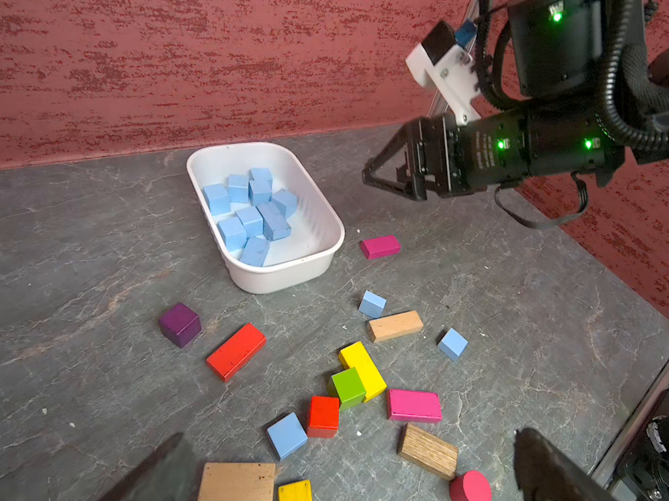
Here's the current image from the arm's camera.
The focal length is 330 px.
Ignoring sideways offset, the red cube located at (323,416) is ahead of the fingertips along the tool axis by 0.16m.
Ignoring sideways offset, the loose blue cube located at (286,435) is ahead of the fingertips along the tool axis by 0.15m.
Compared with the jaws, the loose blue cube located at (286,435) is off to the left.
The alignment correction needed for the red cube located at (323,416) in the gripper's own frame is 0.03m to the left and 0.19m down.
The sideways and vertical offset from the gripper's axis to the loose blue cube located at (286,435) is 0.07m to the left and 0.20m down.
